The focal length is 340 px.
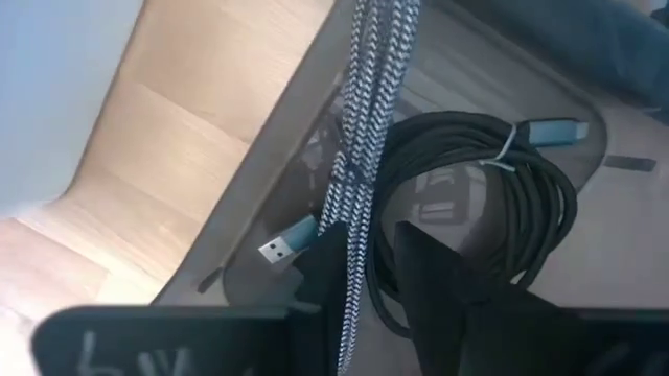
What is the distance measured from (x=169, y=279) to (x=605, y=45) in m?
0.209

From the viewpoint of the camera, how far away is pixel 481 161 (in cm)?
14.1

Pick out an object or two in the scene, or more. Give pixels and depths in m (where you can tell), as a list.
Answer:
- black-and-white braided cable [361,125]
- coiled black cable [469,198]
- teal USB plug [281,247]: 0.160 m

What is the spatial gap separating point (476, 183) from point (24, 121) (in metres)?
0.182

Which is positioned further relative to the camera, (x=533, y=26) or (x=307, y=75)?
(x=307, y=75)

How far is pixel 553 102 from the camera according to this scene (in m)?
0.142

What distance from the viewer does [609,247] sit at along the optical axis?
148 mm

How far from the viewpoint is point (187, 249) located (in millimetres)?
169

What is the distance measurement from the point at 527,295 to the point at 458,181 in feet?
0.307

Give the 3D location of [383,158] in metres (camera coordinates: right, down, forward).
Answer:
(0.021, -0.012, 0.142)

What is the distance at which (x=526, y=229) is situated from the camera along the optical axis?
0.145m

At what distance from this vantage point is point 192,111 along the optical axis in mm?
158

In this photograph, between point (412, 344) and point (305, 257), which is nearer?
point (305, 257)

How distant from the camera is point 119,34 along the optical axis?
147mm

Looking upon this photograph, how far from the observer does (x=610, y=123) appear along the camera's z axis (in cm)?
14.0

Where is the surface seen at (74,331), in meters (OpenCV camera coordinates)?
(-0.026, 0.015, 0.034)

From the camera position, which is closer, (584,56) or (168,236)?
(584,56)

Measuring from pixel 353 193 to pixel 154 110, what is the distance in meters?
0.104
